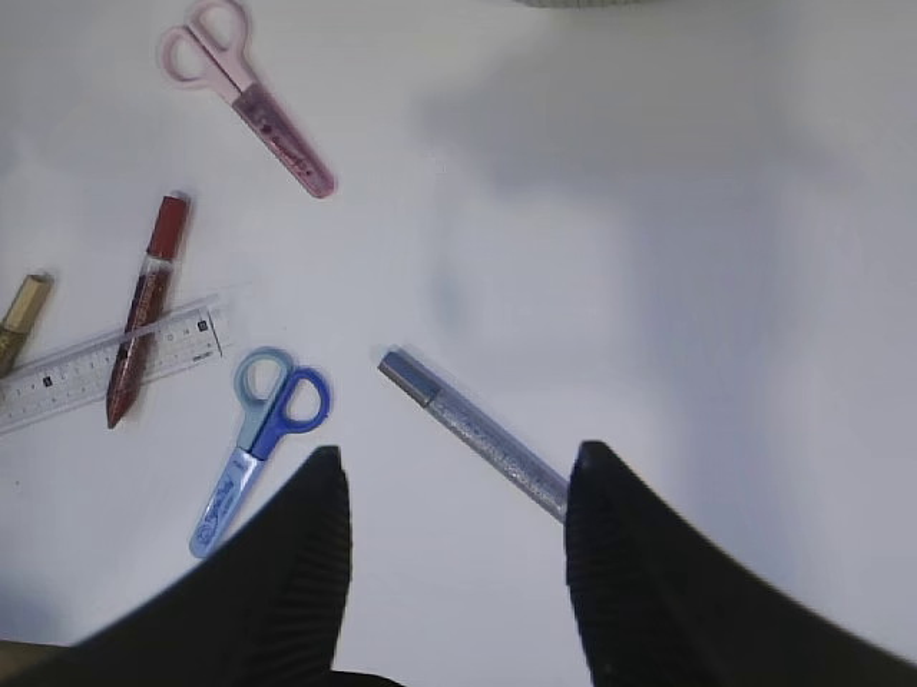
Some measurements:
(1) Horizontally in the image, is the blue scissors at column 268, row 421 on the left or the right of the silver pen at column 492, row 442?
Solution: Left
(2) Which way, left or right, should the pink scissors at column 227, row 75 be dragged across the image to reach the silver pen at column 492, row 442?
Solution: Right
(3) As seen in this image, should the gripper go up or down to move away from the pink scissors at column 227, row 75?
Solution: Down
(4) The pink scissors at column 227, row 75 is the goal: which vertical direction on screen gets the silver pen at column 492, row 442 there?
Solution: Up
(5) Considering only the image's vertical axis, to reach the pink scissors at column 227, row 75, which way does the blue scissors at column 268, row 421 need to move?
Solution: Up
